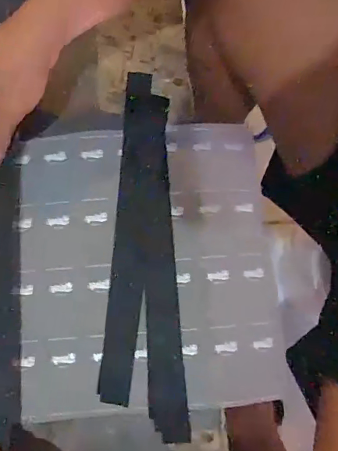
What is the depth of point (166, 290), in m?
0.405
